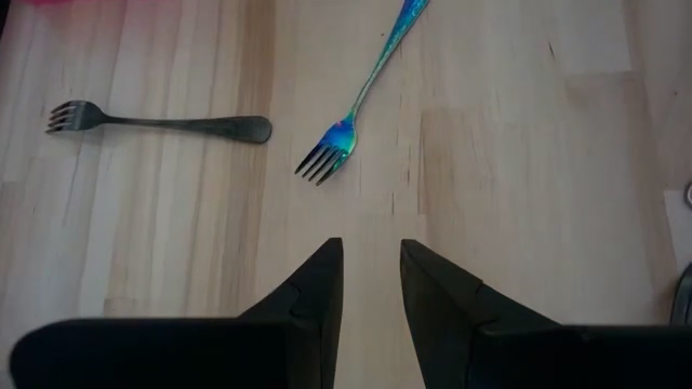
On which side should I place a label so it sits over the grey fork at column 162, row 122, right or left?
Left
Suppose I flip the picture like a mirror. Where does the blue fork at column 362, row 92 land relative to the grey fork at column 162, row 122: right or left?
Left
